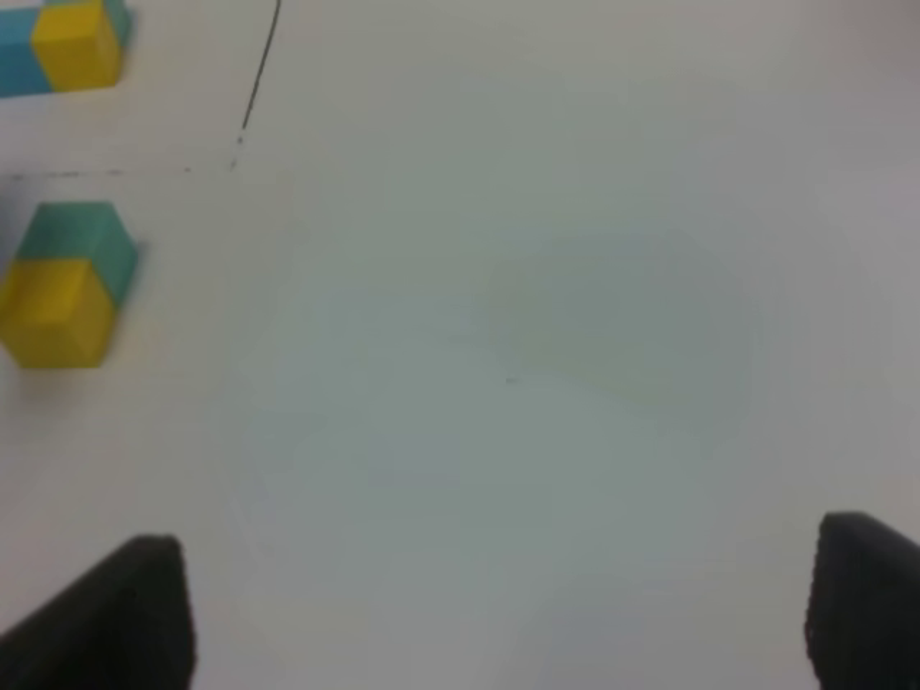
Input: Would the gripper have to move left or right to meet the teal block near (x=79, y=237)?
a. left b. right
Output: a
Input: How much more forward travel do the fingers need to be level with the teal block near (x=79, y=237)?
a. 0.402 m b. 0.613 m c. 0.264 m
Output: c
